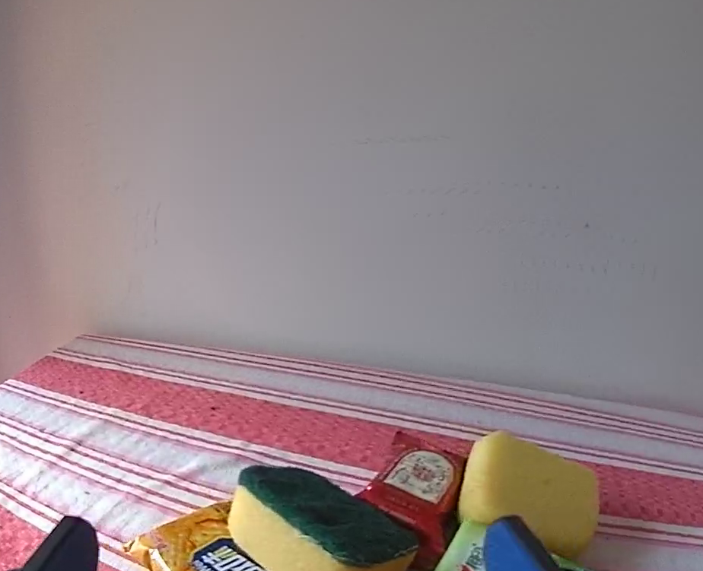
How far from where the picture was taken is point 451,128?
31.4 cm

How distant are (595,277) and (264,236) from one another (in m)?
0.25

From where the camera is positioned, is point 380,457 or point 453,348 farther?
point 453,348

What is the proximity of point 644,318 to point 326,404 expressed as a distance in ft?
0.83

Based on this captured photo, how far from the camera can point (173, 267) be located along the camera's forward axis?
39.0 centimetres

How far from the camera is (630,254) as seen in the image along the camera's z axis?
0.991ft

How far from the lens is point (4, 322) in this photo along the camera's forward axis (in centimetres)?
45.3

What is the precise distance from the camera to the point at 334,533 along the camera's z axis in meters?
0.14

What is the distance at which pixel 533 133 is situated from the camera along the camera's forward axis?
0.987ft

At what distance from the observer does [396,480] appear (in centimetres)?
19.1

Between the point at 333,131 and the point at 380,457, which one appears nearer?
the point at 380,457

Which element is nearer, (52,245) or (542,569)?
(542,569)

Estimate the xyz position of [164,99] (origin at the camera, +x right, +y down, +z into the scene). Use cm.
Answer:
(-14.9, -16.5, 35.2)

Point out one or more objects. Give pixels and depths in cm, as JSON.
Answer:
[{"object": "plain yellow sponge", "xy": [528, 490], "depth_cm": 17.2}, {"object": "red packet", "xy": [418, 484], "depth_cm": 18.9}, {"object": "green-topped yellow sponge", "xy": [319, 537], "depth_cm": 13.3}]

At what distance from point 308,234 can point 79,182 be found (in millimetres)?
234

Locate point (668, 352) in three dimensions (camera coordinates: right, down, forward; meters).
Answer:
(0.255, 0.037, 0.310)

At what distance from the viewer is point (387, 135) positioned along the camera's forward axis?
0.33 m

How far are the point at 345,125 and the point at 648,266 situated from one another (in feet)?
0.80
